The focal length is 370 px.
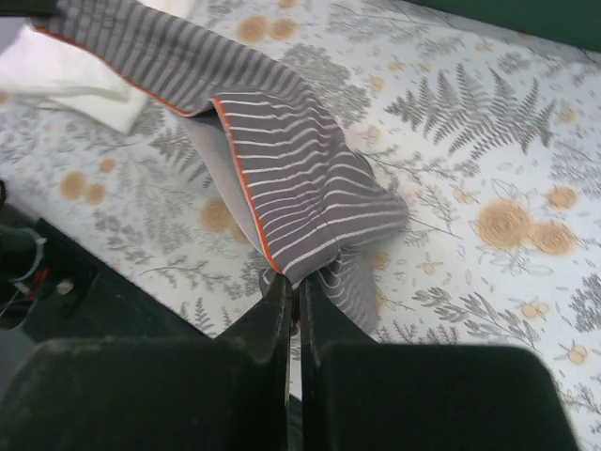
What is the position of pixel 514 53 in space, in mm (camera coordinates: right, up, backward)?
(214, 177, -365)

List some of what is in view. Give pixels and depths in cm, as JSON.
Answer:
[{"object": "striped fabric", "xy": [282, 178], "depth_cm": 16.8}]

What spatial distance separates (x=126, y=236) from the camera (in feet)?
1.435

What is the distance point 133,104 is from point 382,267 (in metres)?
0.369

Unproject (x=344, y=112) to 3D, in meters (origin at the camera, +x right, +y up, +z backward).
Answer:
(0.047, 0.127, -0.399)

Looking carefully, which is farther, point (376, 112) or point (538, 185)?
point (376, 112)

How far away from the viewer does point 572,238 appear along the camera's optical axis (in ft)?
1.046

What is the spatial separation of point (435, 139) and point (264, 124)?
0.247m

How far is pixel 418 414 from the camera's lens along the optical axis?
30 millimetres

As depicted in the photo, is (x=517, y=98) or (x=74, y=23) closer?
(x=74, y=23)

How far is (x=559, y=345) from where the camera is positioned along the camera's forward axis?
30.5cm

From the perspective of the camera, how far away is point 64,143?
0.496 meters

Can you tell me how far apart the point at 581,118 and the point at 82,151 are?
568 millimetres

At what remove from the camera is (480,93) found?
0.366m

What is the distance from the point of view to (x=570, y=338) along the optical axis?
304 millimetres

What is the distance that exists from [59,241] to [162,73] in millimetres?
354

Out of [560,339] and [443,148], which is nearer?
[560,339]

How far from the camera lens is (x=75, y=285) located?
437 millimetres
